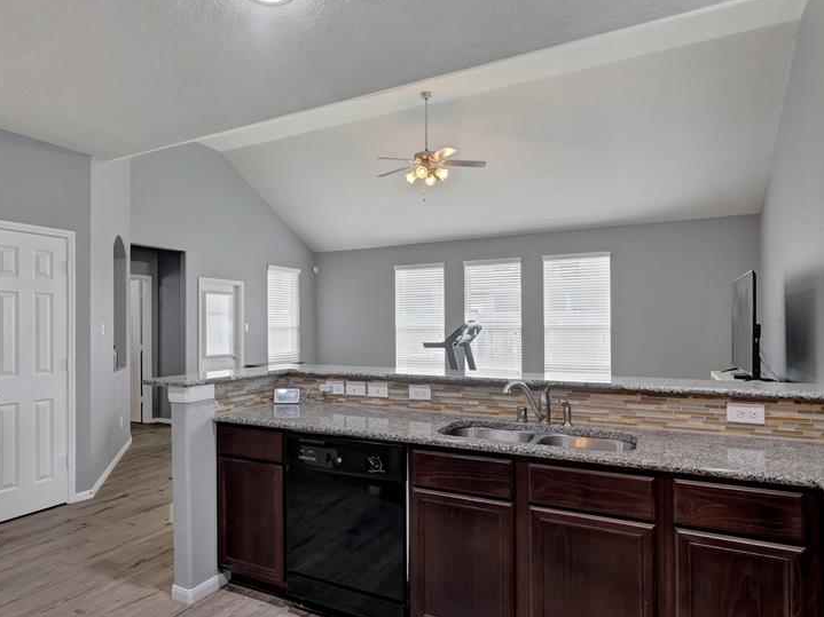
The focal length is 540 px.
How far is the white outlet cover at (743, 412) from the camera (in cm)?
213.9
